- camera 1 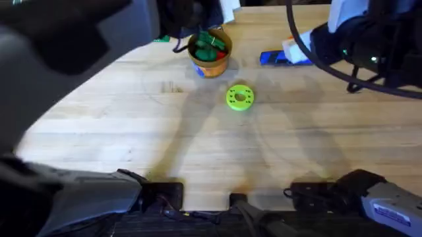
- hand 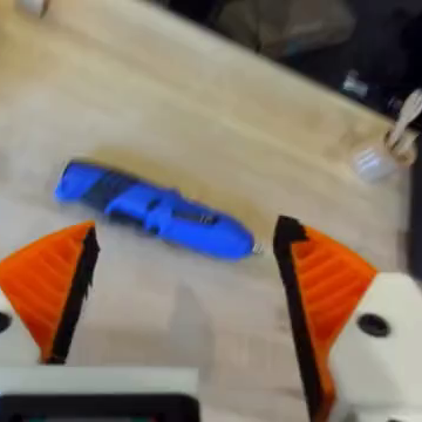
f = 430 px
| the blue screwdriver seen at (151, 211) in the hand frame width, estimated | 4.7 centimeters. |
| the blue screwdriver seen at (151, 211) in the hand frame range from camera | 41.2 centimeters. |
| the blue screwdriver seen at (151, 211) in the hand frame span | 20.4 centimeters. |
